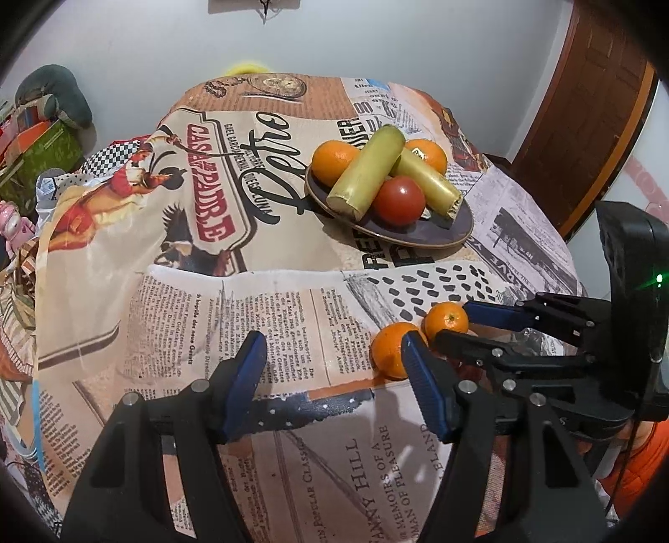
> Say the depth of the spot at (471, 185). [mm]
338
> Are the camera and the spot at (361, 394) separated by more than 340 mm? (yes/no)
No.
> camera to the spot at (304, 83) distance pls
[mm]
463
